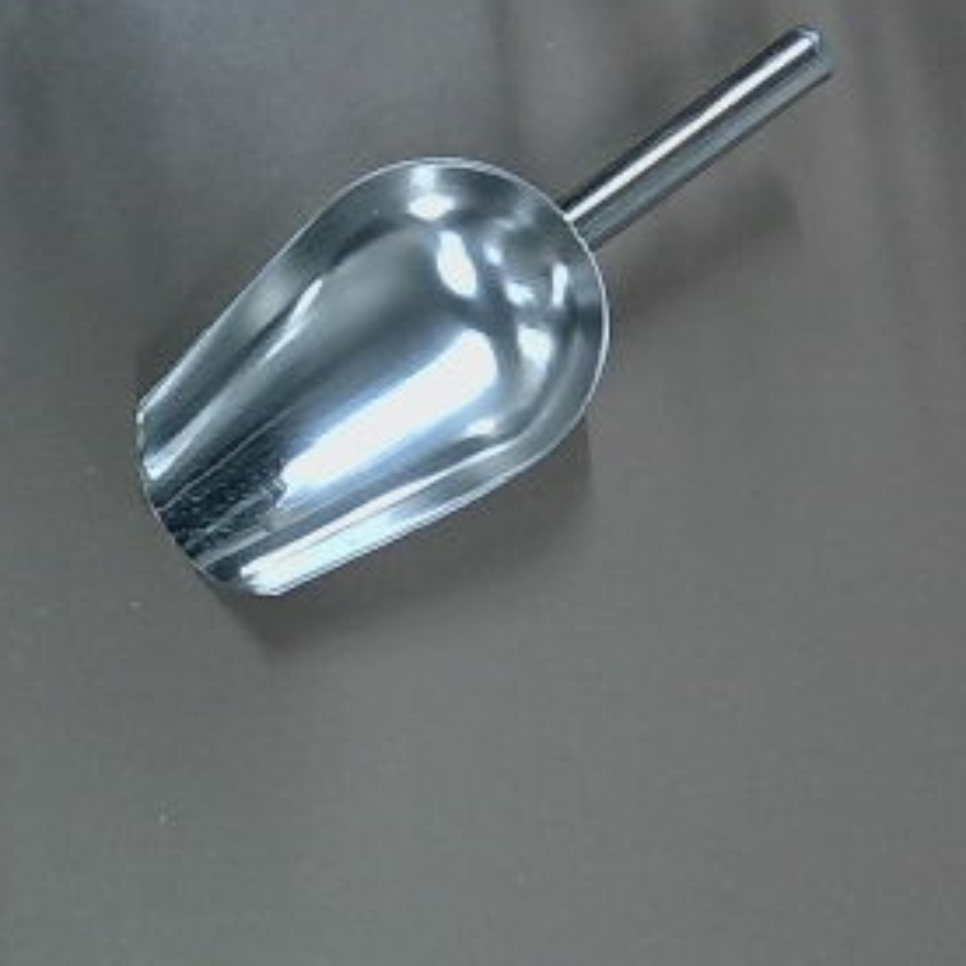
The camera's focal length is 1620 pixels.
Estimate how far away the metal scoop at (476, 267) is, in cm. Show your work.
Real size ≈ 8.9 cm
Endpoints: (380, 171), (592, 384)
Size in pixels = √((592 - 380)² + (384 - 171)²) = 301 px
Depth = focal length × real size / size in pixels = 1620 × 8.9 / 301 = 47.9 cm
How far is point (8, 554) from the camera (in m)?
0.483
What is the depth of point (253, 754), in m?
0.478
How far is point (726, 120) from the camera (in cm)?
47.5
